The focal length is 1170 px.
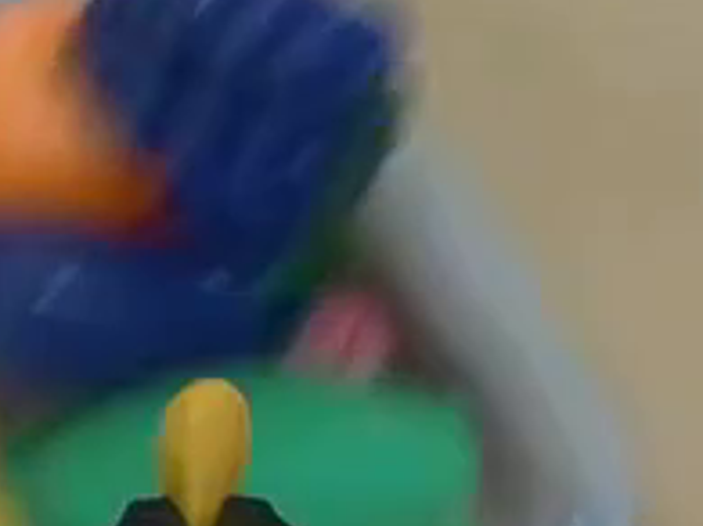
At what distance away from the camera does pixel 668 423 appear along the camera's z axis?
23.4cm

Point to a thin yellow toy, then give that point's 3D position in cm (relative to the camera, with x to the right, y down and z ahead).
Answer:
(196,452), at (-1.6, 1.9, 11.7)

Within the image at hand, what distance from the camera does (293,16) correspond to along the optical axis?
8.00 inches

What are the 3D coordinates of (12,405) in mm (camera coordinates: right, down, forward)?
(-66, 28, 220)

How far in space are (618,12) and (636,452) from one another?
0.352 feet

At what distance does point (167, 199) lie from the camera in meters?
0.214

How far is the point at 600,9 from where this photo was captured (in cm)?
28.5

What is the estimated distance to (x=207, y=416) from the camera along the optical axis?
4.77 inches

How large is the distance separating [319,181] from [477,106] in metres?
0.074

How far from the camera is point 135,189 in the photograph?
0.742 ft

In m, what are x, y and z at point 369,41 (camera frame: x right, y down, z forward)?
(0.002, -0.037, 0.205)

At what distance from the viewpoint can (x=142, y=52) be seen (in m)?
0.205

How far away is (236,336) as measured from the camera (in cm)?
22.3

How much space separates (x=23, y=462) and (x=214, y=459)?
0.360 ft
